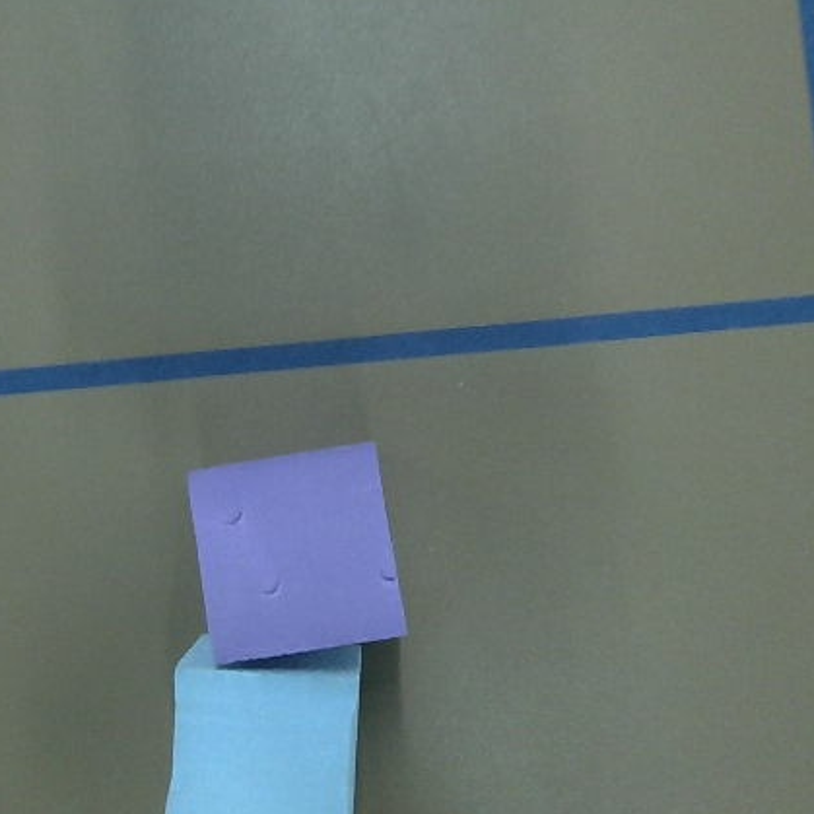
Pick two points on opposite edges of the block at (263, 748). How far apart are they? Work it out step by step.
True size ≈ 5.7 cm
Edges: (173, 741), (354, 755)
Apparent size = sqrt((354 - 173)^2 + (755 - 741)^2) = 182 px
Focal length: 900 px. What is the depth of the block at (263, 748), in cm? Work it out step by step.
Distance = focal length * true size / apparent size = 900 * 5.7 / 182 = 28.2 cm
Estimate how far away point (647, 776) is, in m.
0.344
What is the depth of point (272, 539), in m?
0.292
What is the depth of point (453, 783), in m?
0.349
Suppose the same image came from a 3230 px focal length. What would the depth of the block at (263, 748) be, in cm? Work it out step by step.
Distance = focal length * true size / apparent size = 3230 * 5.7 / 182 = 101.2 cm
